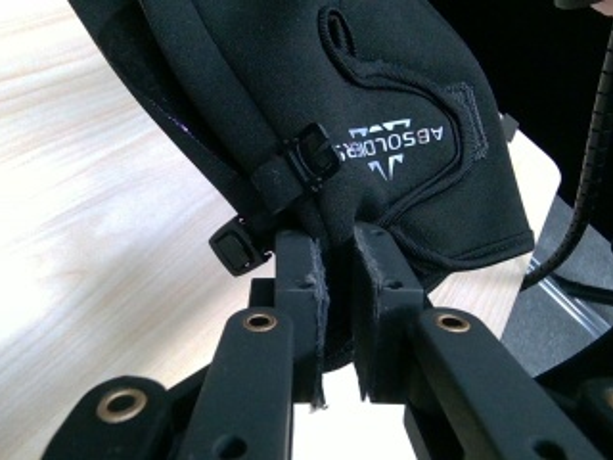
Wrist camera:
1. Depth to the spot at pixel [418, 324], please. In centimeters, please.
Around 7.3 cm.
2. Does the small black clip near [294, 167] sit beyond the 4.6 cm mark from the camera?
Yes.
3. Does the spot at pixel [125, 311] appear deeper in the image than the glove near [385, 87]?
Yes.
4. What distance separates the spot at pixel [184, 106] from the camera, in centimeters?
About 9.3 cm from the camera.
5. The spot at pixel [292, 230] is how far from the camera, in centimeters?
The spot at pixel [292, 230] sits about 9.9 cm away.
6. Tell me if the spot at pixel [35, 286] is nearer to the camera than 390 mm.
Yes.
